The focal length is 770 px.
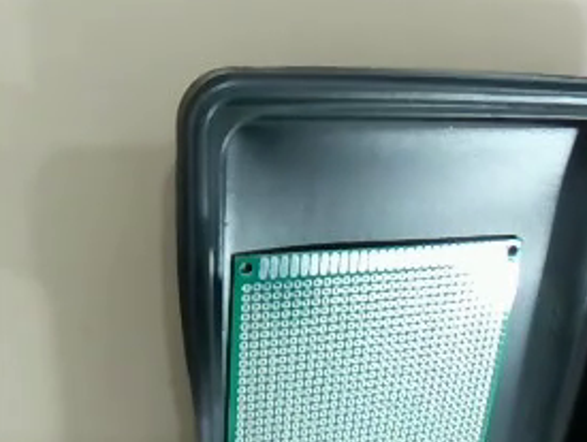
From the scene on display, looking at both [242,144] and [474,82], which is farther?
[242,144]

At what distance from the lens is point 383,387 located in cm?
20.4

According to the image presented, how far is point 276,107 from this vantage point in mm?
138

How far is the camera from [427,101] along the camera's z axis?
145 mm

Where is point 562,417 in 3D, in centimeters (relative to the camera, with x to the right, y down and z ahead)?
(8.5, 6.1, 22.7)

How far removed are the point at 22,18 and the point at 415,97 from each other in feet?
0.261

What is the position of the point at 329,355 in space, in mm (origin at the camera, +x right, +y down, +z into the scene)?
(9, 34, 194)

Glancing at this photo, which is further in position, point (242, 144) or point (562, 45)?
point (562, 45)

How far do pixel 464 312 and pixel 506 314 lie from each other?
15 millimetres

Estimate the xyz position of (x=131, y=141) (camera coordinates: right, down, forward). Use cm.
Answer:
(-3.4, -1.7, 16.1)

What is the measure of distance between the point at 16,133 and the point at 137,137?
0.026m

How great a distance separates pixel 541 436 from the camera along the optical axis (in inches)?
9.05

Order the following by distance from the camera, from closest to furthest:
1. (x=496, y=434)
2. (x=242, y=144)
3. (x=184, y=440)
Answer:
(x=242, y=144), (x=184, y=440), (x=496, y=434)

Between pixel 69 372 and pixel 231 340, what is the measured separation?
0.039 m

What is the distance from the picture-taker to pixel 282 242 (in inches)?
7.03

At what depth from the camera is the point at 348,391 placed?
7.88 inches

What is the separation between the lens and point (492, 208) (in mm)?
197

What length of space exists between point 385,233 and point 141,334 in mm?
64

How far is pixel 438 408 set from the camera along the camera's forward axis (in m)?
0.213

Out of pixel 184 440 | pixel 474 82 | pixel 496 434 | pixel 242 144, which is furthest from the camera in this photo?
pixel 496 434

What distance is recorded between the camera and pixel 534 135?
0.637 feet

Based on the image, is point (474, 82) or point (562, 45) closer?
point (474, 82)

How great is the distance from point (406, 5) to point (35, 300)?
0.354 feet
